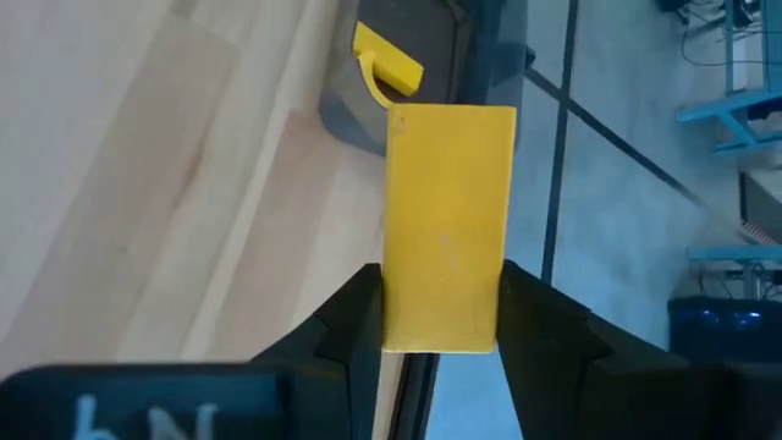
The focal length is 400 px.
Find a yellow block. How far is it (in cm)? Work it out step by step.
Position in the image: (447, 227)
Endpoints: (442, 350), (452, 105)
Span in pixels = sqrt((452 - 442)**2 + (350 - 105)**2) = 245 px
Actual span ~ 6.0 cm
Distance = focal length * actual span / span in pixels = 400 * 6.0 / 245 = 9.8 cm
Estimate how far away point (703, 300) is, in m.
2.199
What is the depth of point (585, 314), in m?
0.073
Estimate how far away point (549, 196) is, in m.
1.784
